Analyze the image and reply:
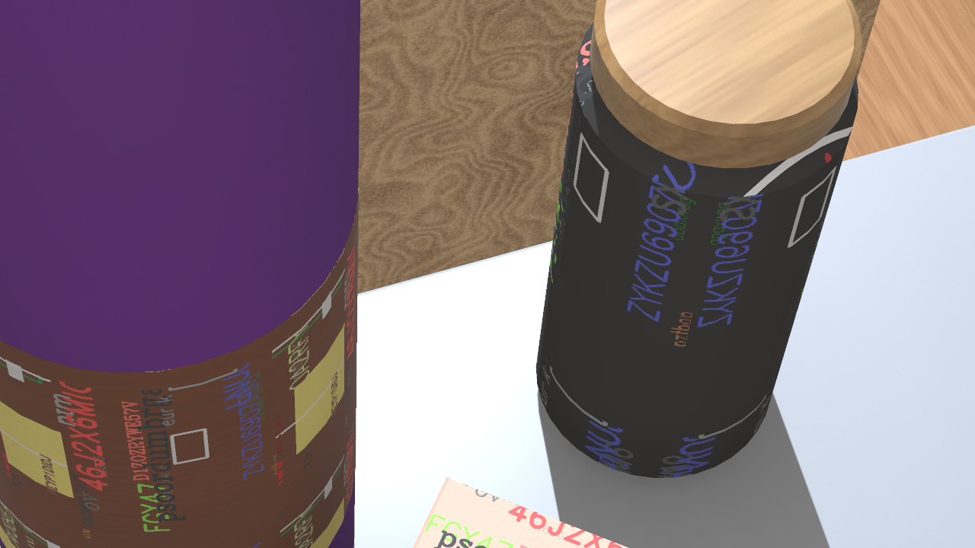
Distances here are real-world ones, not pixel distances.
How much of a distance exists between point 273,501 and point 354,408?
0.037m

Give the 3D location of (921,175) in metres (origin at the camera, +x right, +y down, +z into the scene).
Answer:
(0.124, -0.028, 0.677)

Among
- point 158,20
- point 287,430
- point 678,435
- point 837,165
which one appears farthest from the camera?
point 678,435

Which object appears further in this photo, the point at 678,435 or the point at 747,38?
the point at 678,435

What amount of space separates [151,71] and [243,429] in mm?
117

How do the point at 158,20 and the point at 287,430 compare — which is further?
the point at 287,430

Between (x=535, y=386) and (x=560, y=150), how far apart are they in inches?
26.05

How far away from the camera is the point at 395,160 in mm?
1238

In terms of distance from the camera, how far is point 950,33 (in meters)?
1.618

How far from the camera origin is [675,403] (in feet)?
1.900

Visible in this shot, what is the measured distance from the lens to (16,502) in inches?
20.25

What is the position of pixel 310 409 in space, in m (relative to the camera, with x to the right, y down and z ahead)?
(-0.037, 0.028, 0.494)

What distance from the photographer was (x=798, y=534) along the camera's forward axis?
611mm

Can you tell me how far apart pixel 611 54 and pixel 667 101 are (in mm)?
17

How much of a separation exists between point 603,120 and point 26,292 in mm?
142

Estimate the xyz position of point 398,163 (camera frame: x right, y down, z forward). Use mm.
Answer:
(-47, -58, 1241)

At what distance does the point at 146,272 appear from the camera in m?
0.420

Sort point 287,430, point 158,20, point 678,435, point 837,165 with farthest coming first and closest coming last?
1. point 678,435
2. point 837,165
3. point 287,430
4. point 158,20

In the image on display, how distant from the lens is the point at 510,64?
1.204m

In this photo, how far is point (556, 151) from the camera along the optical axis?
128.5cm

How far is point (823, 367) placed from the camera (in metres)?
0.639

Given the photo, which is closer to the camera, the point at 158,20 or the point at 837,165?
the point at 158,20

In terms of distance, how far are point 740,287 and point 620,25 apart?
72mm
